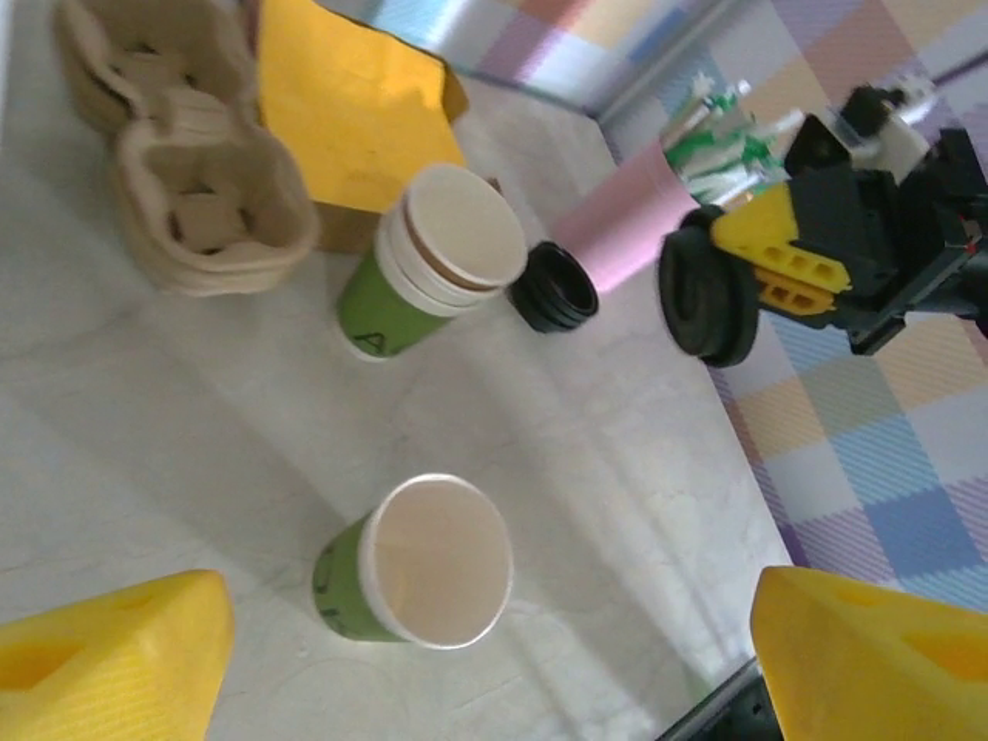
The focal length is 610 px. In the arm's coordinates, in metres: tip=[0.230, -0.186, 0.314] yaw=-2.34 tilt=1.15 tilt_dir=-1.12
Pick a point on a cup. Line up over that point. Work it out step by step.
Cup: pixel (389, 567)
Going straight down, the gripper lands at: (118, 714)
Offset right in the image ~ 0.133 m
Offset up in the image ~ 0.088 m
Image right, in the arm's axes = (cos(yaw), sin(yaw)) = (cos(-2.34), sin(-2.34)) = (-0.696, -0.718)
Image up, in the arm's axes = (-sin(yaw), cos(yaw)) = (0.718, -0.696)
Move = offset right * image right + offset up * image up = 0.133 * (-0.696, -0.718) + 0.088 * (0.718, -0.696) = (-0.029, -0.157) m
New position = tip + move = (0.230, -0.186) + (-0.029, -0.157) = (0.201, -0.343) m
Distance to move = sqrt((-0.029)**2 + (-0.157)**2) = 0.160 m
Lined up to begin with (within 0.02 m)? 0.160 >= 0.02, so no
